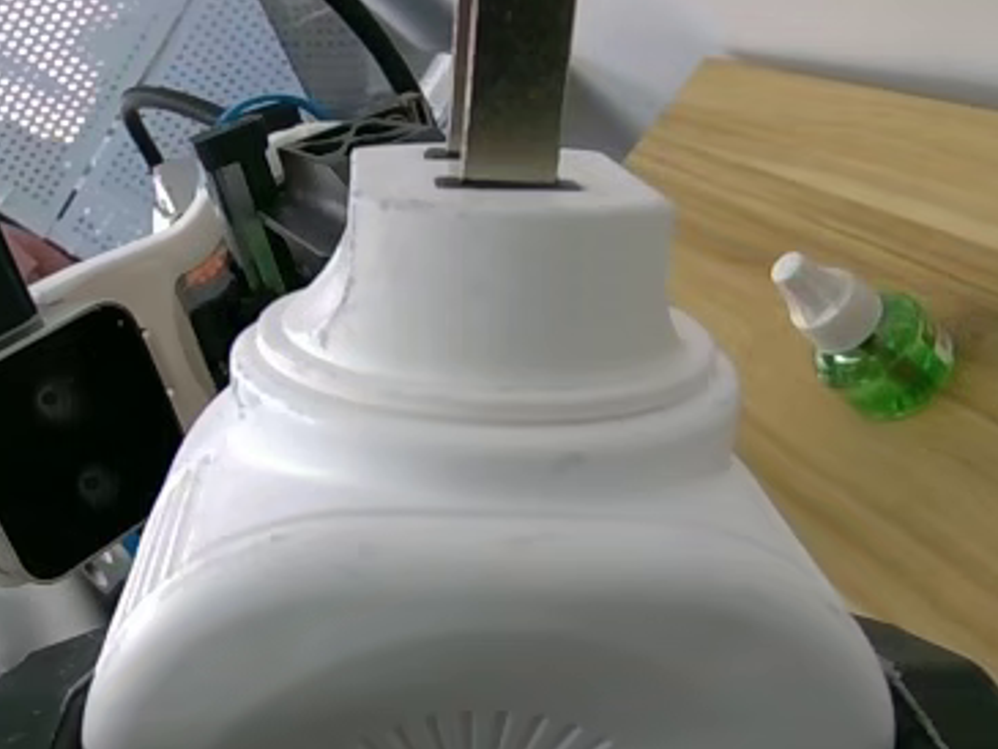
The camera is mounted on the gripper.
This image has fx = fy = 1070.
between the white cap at (835, 304) and the bottle, the smaller one irl is the white cap.
The displacement taking the white cap at (835, 304) to the bottle at (884, 356), expressed in the camera's left/right, up/down and forward/back, is 2 cm to the right, 2 cm down and 1 cm forward.
